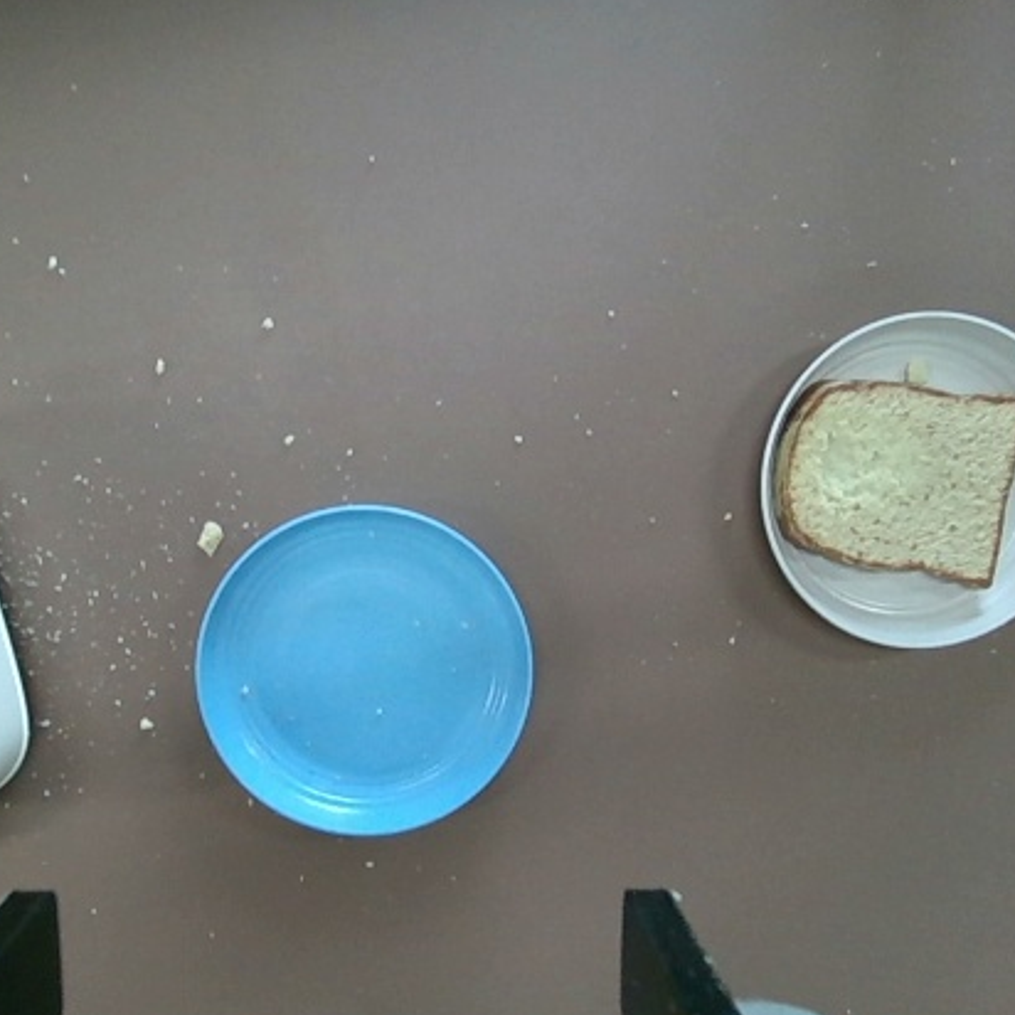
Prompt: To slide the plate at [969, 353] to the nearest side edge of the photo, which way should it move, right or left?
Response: right

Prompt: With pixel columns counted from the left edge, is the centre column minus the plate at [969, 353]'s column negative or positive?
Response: negative

